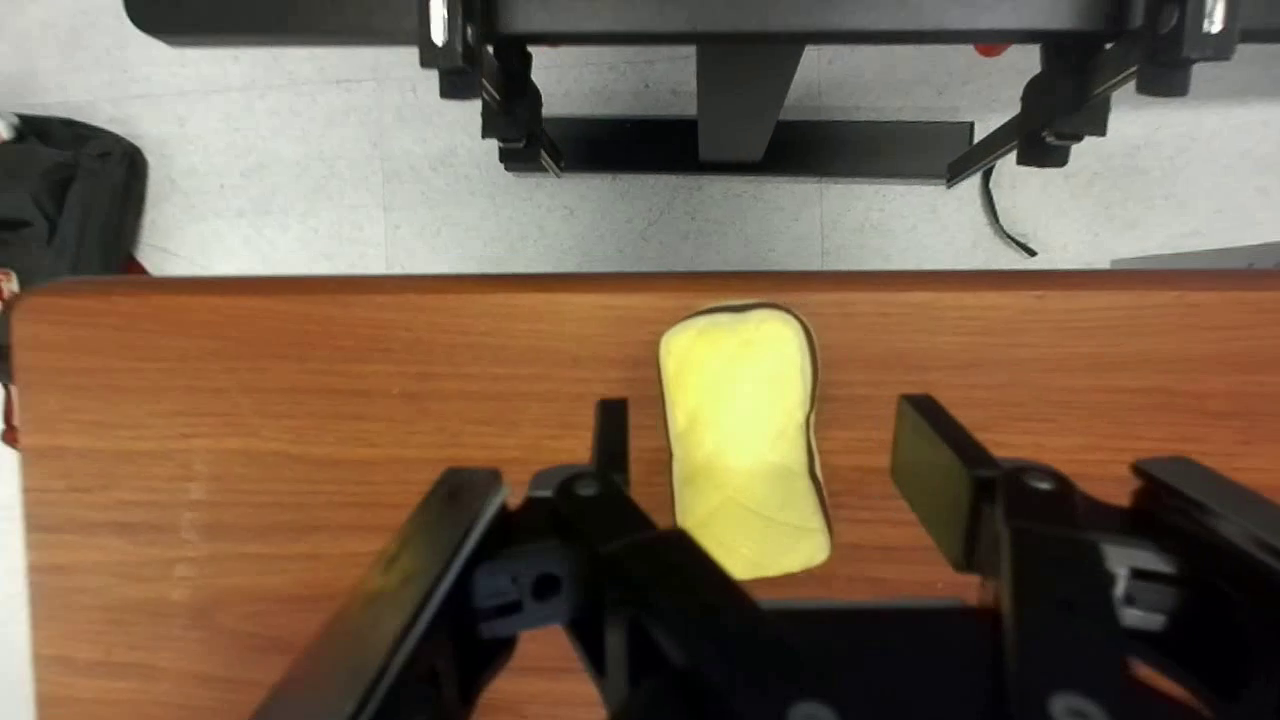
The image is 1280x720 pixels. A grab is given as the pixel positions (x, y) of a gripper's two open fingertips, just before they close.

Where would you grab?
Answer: [[638, 441], [845, 421]]

